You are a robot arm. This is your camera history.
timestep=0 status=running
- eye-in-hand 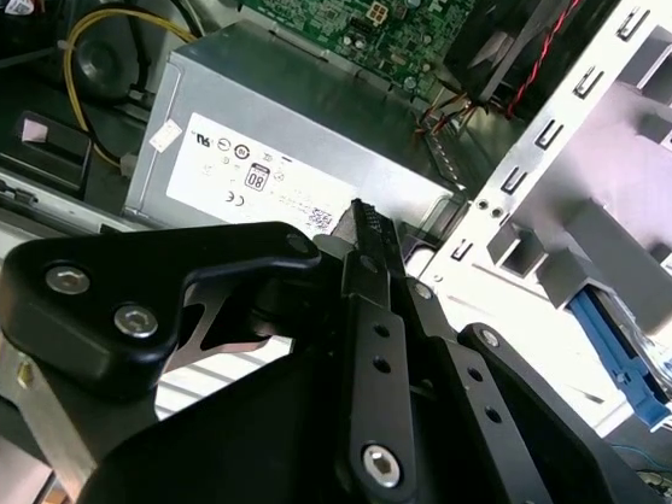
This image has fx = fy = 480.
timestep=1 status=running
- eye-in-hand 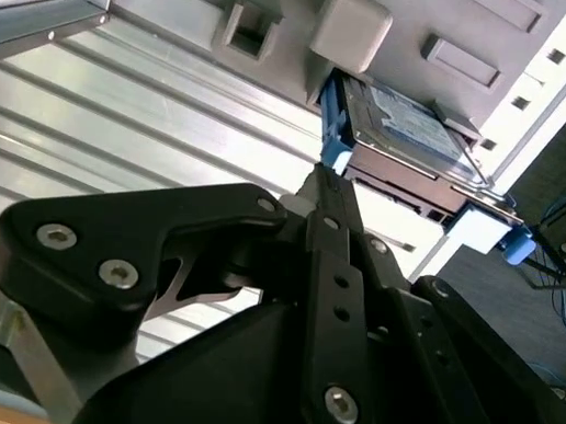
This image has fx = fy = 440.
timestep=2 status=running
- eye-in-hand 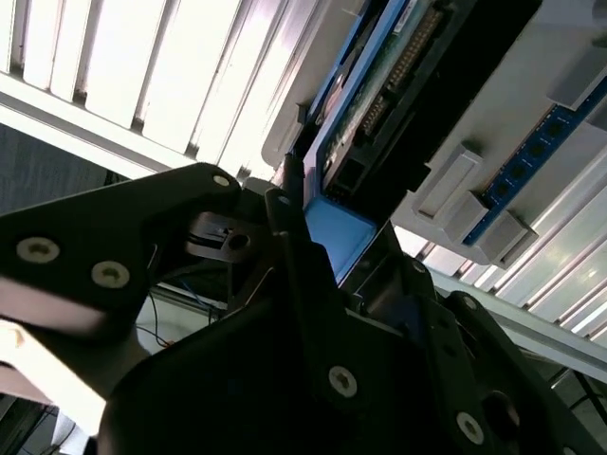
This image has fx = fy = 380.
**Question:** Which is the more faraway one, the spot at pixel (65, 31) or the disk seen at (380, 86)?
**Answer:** The spot at pixel (65, 31)

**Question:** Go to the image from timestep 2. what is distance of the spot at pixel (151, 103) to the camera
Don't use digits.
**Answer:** Twenty-five centimetres

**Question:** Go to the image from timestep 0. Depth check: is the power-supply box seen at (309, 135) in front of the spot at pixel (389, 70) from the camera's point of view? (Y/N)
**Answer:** Y

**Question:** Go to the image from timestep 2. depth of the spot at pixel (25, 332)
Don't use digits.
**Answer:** Six centimetres

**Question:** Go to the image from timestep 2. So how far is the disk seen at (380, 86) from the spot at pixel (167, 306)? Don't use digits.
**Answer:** One hundred twenty-five centimetres

